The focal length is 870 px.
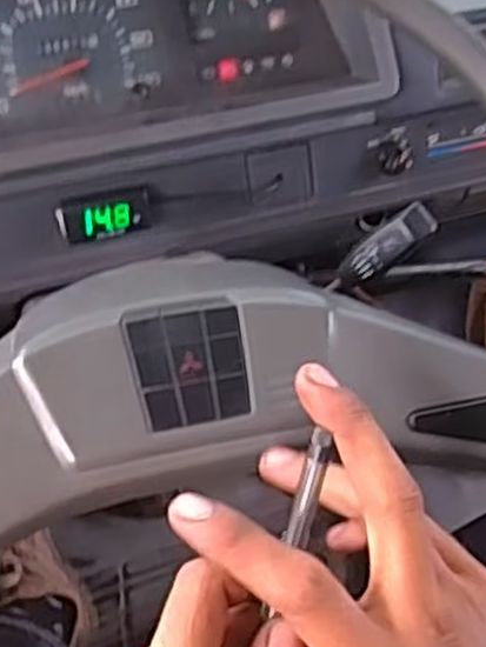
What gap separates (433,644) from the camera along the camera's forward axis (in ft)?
0.976

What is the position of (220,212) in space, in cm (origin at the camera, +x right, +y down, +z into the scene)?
(-1.6, -8.2, 64.5)

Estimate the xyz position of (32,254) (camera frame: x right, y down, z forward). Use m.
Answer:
(-0.144, -0.047, 0.612)

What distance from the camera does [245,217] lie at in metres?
0.649

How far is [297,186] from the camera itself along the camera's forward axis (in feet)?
2.143

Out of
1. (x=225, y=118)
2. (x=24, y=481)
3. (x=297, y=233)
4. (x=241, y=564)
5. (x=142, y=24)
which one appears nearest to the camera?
(x=241, y=564)

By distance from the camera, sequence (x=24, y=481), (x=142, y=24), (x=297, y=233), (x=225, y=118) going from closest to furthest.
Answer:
(x=24, y=481)
(x=225, y=118)
(x=142, y=24)
(x=297, y=233)

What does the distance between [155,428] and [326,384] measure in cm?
8.6

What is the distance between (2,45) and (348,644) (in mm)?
449

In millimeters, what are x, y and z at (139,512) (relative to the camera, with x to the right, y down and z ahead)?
(-126, 234, 1079)

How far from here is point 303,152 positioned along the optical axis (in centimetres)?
64.0

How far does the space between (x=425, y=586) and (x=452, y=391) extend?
0.108 metres

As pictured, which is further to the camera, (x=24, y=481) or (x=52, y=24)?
(x=52, y=24)

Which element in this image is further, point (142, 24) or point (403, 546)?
point (142, 24)

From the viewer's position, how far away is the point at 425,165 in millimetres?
666

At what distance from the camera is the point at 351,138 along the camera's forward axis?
0.637 metres

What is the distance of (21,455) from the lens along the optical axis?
35.6cm

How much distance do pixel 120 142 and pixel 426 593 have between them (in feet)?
1.120

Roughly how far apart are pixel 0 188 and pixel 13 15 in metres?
0.121

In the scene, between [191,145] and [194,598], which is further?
[191,145]

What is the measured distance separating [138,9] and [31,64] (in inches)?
3.13

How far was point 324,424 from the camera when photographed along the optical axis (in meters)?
0.311

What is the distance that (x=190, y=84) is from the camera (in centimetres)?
59.7
